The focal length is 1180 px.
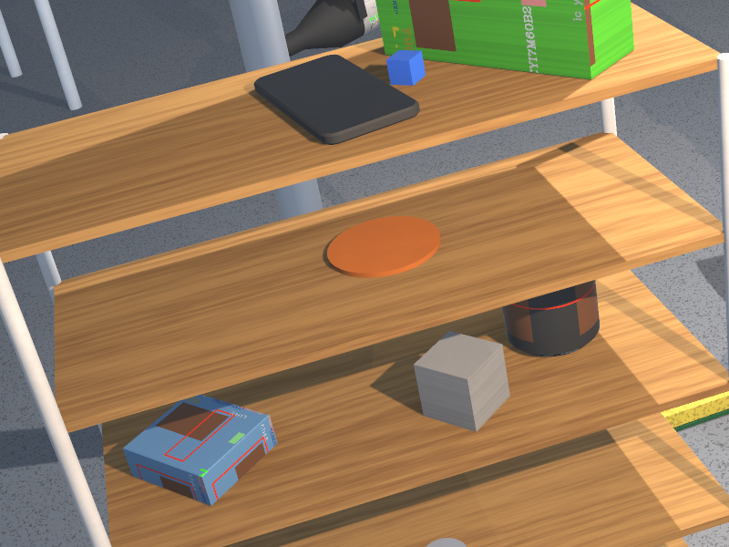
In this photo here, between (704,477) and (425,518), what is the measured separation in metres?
0.24

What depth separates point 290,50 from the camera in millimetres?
1692

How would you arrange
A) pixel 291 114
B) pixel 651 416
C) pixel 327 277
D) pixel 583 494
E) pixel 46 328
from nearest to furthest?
pixel 291 114, pixel 327 277, pixel 583 494, pixel 651 416, pixel 46 328

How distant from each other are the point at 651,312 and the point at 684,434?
32.0 centimetres

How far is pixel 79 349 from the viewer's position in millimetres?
861

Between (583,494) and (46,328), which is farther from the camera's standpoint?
(46,328)

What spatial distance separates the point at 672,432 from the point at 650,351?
144 millimetres

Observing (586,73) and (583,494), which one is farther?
(583,494)

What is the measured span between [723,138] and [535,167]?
0.21 metres

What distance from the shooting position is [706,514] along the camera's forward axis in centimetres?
96.8

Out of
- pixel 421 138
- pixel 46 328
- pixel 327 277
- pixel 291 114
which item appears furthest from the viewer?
pixel 46 328

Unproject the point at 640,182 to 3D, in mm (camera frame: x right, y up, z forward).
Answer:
(216, 71, 925)

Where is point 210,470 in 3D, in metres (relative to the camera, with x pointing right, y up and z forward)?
(-0.115, -0.147, 0.878)

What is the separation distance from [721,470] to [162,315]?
0.64 m

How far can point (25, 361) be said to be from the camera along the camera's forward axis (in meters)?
0.75

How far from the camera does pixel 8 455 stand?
147.2 centimetres

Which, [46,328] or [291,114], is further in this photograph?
[46,328]

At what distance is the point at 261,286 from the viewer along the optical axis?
0.89 metres

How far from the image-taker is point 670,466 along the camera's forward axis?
40.40 inches

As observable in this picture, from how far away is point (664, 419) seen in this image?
1.08 meters

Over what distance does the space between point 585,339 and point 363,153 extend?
0.31 metres

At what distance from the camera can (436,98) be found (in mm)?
802

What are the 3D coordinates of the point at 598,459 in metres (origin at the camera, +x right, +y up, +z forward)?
(0.208, -0.165, 1.052)
